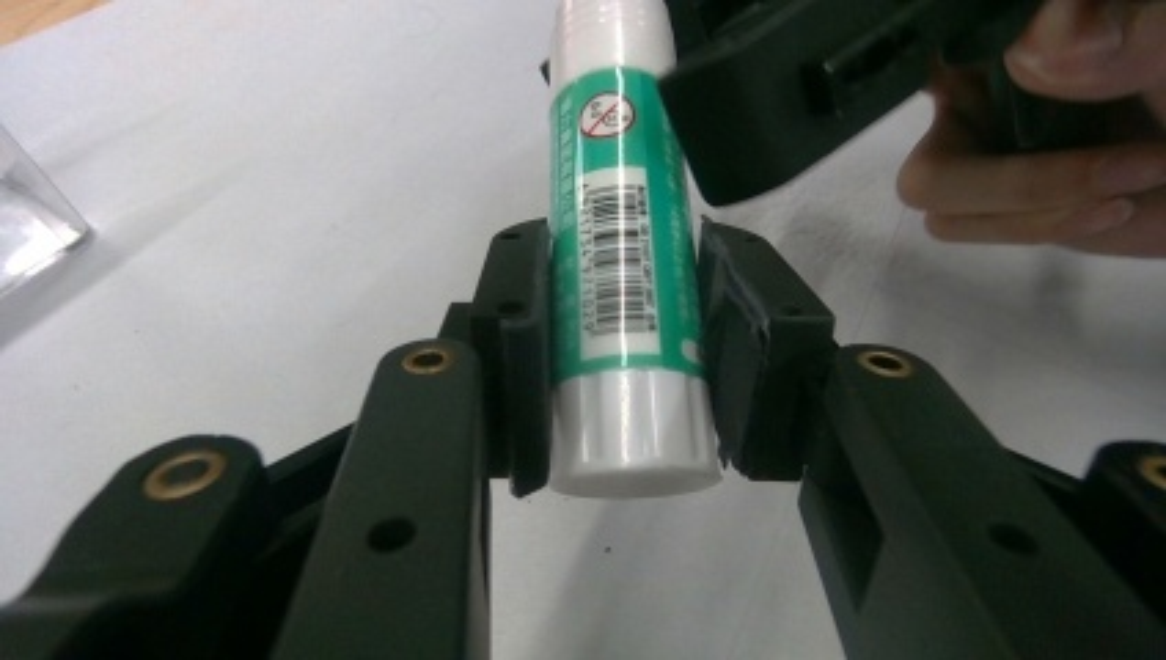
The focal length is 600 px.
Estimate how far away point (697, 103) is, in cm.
9.1
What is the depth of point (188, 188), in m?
0.23
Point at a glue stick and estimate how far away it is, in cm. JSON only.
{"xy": [633, 449], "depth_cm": 8.1}
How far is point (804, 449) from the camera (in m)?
0.08
